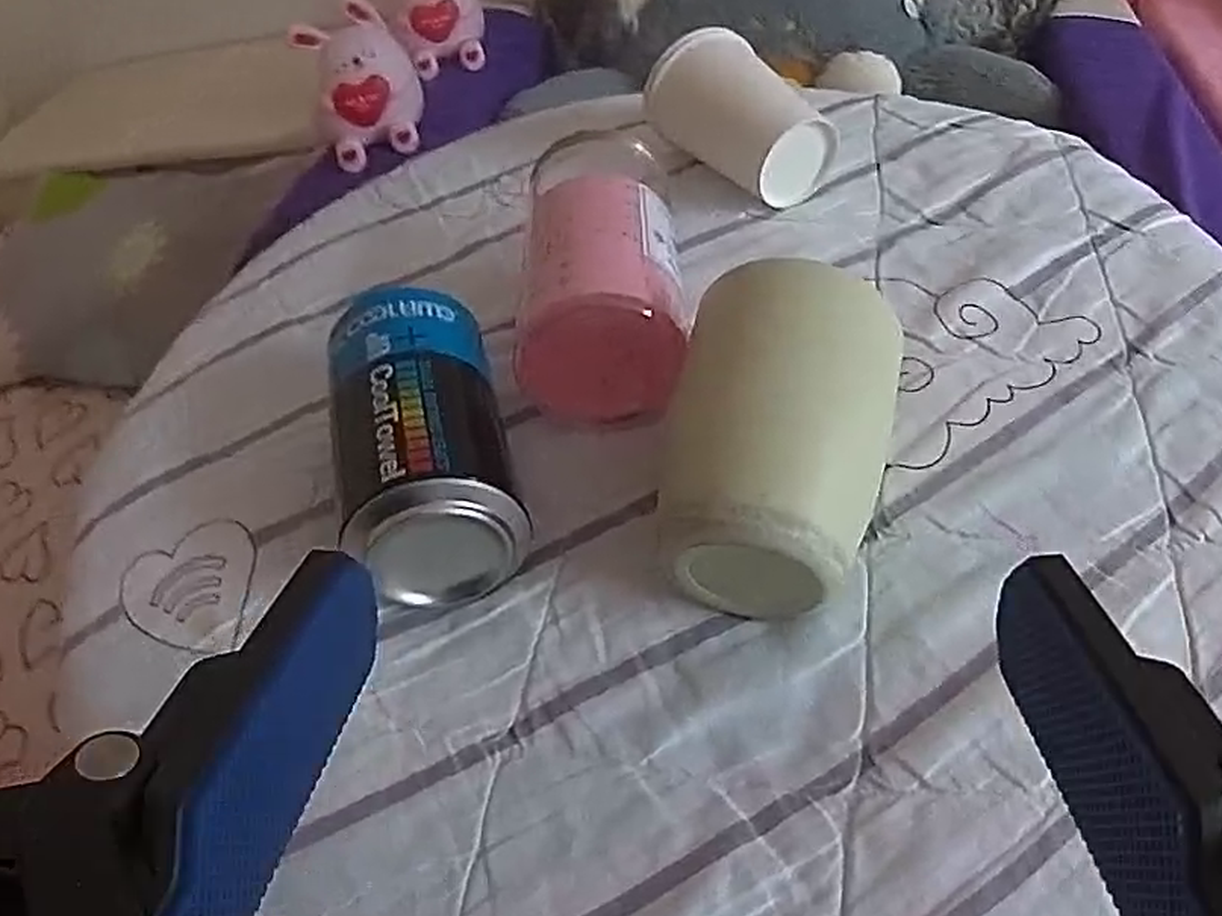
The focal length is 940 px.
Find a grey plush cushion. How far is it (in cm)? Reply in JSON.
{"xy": [114, 259], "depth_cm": 107.6}
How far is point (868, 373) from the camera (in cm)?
30.4
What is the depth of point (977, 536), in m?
0.307
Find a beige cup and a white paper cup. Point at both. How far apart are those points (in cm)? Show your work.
Beige cup: at (779, 423), depth: about 28.4 cm
White paper cup: at (720, 102), depth: about 47.4 cm
Offset in the image plane: about 14.5 cm
Depth offset = 47.4 - 28.4 = 19.0 cm
Straight-line distance = sqrt(offset in the image plane^2 + depth offset^2) = sqrt(14.5^2 + 19.0^2) = 23.9 cm
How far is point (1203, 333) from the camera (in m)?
0.373
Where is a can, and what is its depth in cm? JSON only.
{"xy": [435, 512], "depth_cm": 27.7}
